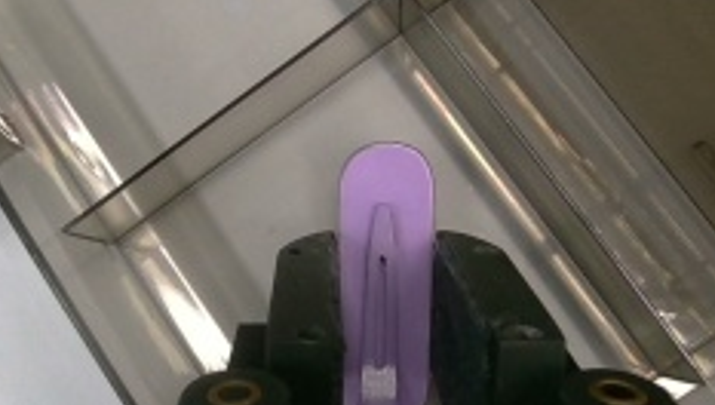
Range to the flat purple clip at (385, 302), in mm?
Close to 92 mm.

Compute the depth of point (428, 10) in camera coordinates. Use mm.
That's 119 mm.

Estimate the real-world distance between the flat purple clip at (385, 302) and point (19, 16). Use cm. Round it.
Approximately 9 cm.

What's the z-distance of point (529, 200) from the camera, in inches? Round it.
5 in or so.

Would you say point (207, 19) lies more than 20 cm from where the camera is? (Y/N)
N

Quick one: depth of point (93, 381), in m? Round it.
Estimated at 0.11 m.

